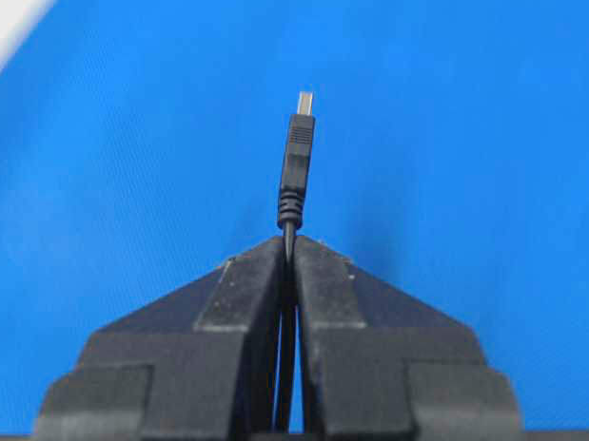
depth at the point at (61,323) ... 8.3 in
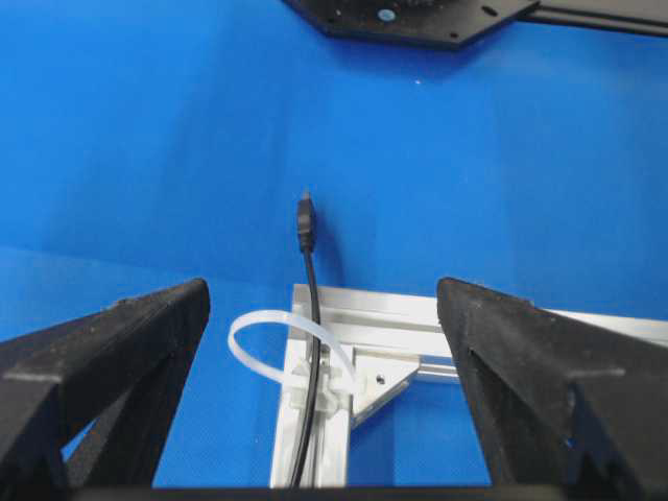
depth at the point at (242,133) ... 16.5 in
